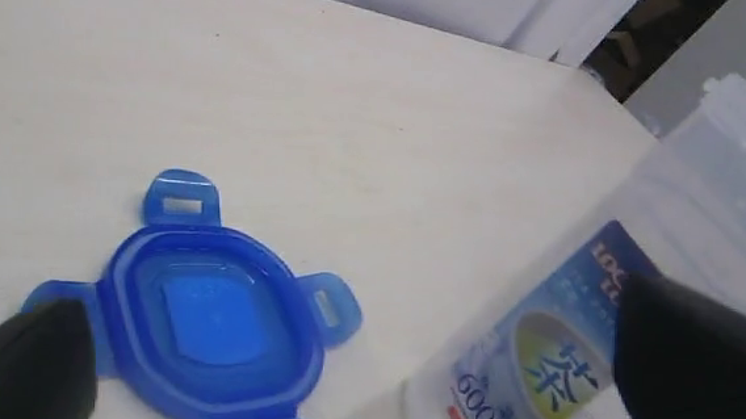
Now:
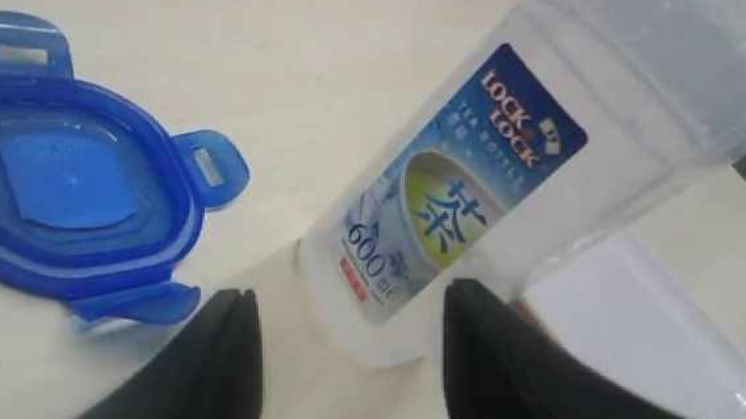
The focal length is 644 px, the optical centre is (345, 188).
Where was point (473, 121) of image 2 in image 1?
[584, 288]
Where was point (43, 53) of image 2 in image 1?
[199, 203]
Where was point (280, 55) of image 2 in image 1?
[384, 198]
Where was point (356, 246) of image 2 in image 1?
[465, 395]
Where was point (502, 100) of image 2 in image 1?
[613, 272]
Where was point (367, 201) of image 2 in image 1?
[477, 353]
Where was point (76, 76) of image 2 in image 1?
[223, 224]
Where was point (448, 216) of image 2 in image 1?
[559, 376]
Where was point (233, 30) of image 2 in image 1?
[344, 176]
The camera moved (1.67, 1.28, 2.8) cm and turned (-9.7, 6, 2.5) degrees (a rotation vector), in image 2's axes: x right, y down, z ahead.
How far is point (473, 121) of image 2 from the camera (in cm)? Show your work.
Match in image 1: (584, 288)
Lens distortion: small
With the camera's turn undone = (584, 288) rotated by (9.7, -6, -2.5) degrees = (509, 168)
Parallax in y = 168 - 121 = 47 px
Pixels from centre = 168 - 188 = -20 px
Depth = (focal length × move down - pixels from centre × move ahead) / parallax = (644 × 1.28 - (-20) × 2.8) / 47 = (824.32 - (-56)) / 47 = 880.32 / 47 = 18.7 cm
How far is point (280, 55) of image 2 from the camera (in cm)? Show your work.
Match in image 1: (384, 198)
Lens distortion: small
With the camera's turn undone = (384, 198) rotated by (9.7, -6, -2.5) degrees = (314, 88)
Parallax in x = 314 - 280 = 34 px
Pixels from centre = 314 - 345 = -31 px
Depth = (focal length × move right - pixels from centre × move ahead) / parallax = (644 × 1.67 - (-31) × 2.8) / 34 = (1075.48 - (-86.8)) / 34 = 1162.28 / 34 = 34.2 cm
